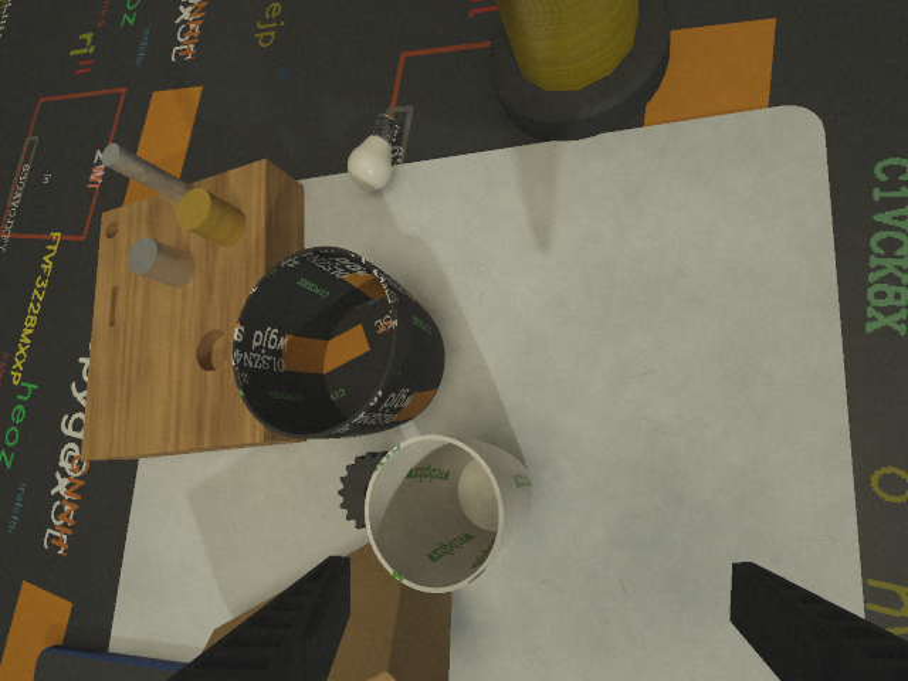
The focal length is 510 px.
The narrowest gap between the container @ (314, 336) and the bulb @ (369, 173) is 5.9 cm.
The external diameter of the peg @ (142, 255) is 2.1 cm.
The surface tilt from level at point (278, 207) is 90°.
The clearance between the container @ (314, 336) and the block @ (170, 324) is 1.0 cm.
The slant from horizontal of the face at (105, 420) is 0°.
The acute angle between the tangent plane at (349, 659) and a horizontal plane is 54°.
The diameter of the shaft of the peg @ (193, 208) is 2.3 cm.
